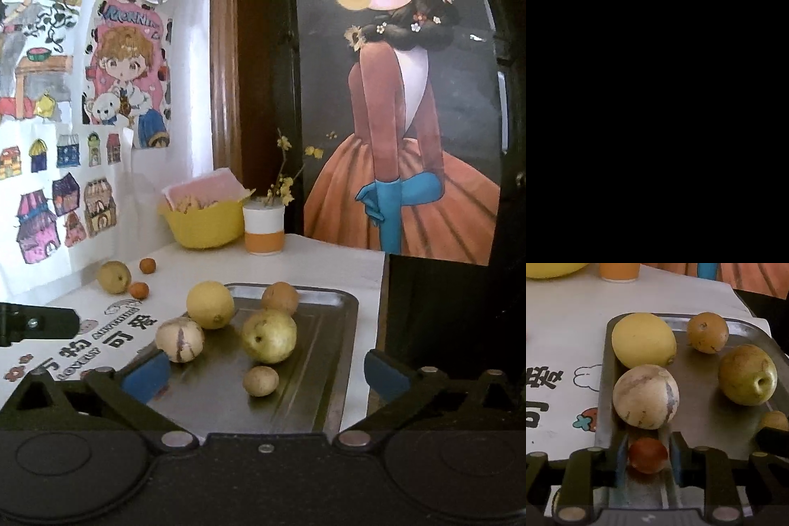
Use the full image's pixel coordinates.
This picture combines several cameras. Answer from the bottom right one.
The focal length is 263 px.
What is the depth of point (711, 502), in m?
0.065
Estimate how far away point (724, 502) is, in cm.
6.5
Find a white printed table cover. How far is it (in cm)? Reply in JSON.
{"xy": [548, 326], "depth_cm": 30.5}
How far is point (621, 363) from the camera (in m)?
0.241
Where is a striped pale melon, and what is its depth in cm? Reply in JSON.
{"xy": [646, 396], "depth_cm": 17.4}
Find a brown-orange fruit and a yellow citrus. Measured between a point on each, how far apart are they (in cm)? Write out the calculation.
Brown-orange fruit: pixel (708, 337), depth ≈ 27.2 cm
Yellow citrus: pixel (643, 339), depth ≈ 22.5 cm
Difference across the image ≈ 6.8 cm
Depth difference = 27.2 - 22.5 = 4.7 cm
Straight-line distance = √(difference across the image² + depth difference²) = √(6.8² + 4.7²) = 8.3 cm
